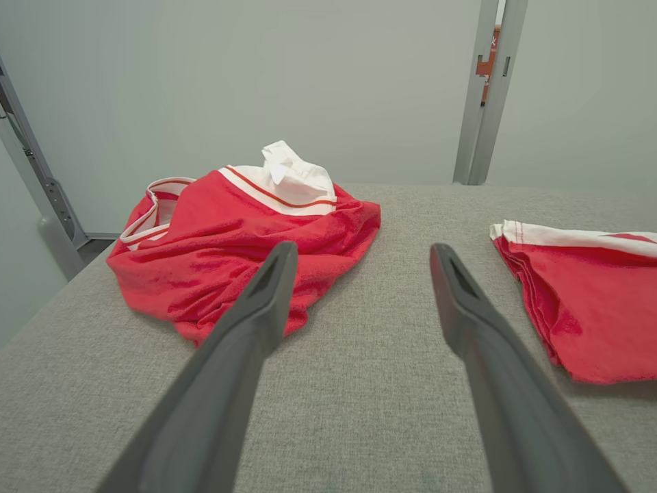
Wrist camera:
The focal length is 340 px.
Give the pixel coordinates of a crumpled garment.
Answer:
237,253
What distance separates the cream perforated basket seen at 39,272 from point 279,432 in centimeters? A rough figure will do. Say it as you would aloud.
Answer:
No cream perforated basket in this image
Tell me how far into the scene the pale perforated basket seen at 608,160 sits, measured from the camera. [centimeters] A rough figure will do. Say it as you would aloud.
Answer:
Not found
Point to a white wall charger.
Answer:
Not visible
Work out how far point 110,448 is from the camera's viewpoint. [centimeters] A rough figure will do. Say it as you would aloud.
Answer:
Nineteen centimetres
